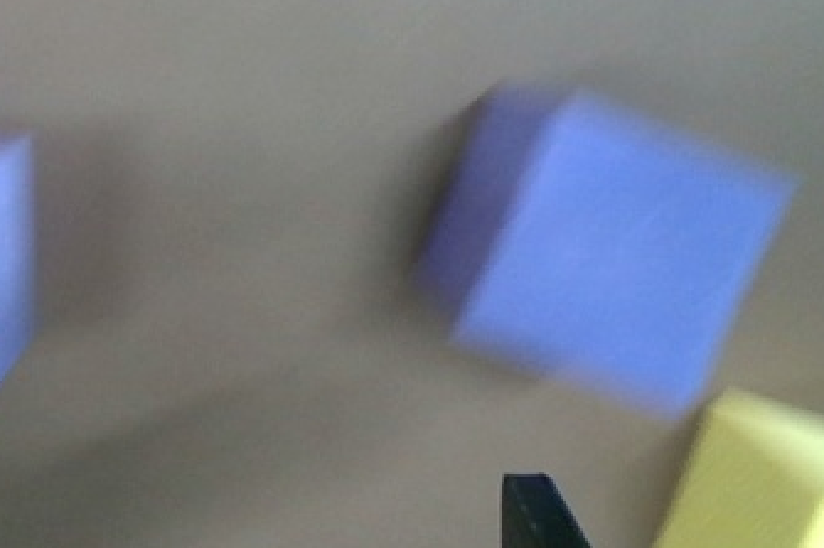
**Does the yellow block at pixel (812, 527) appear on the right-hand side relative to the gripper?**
Yes.

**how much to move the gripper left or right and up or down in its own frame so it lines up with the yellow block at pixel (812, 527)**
The gripper should go 0.147 m to the right and 0.046 m down.

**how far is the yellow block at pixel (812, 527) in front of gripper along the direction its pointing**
0.072 m along the approach axis.

